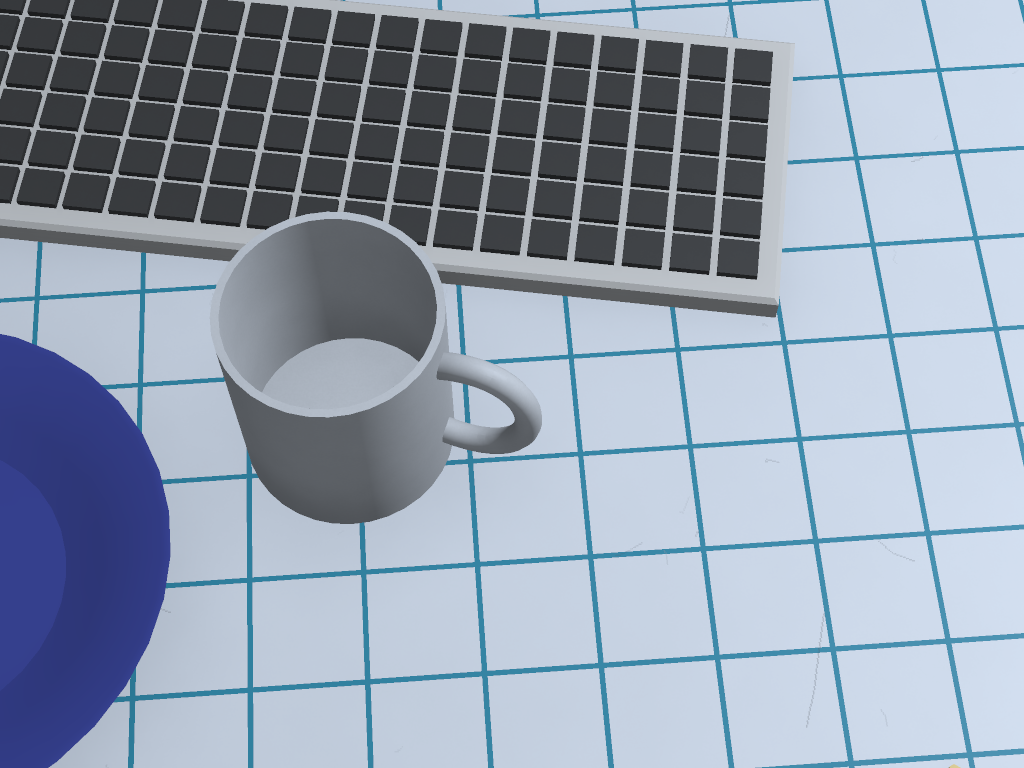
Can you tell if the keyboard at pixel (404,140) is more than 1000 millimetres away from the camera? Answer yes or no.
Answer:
no
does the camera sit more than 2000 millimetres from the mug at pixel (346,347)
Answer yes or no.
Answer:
no
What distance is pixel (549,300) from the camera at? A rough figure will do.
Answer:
729 millimetres
